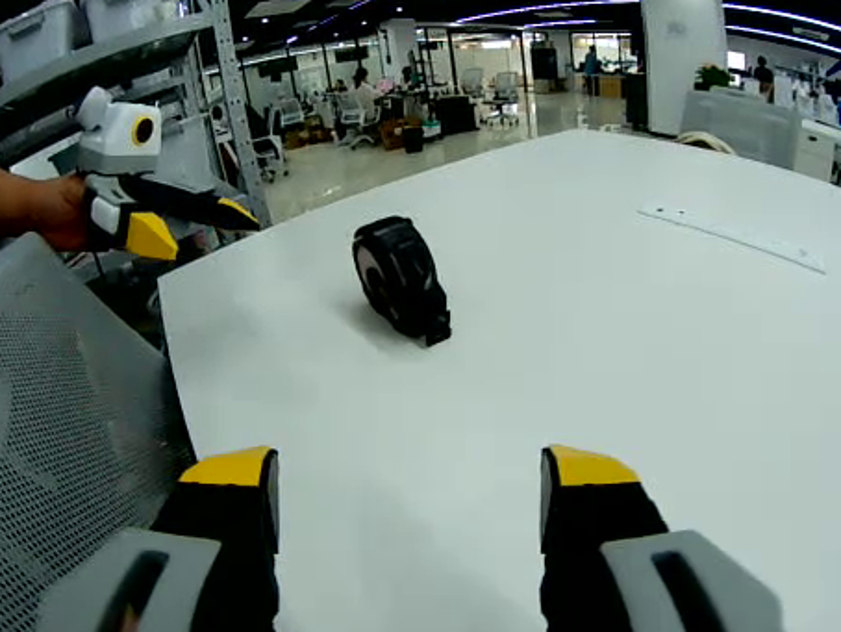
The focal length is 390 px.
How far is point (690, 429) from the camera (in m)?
0.185
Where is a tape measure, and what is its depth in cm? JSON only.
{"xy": [401, 278], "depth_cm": 29.9}
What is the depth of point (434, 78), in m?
5.343
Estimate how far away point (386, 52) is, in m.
5.206
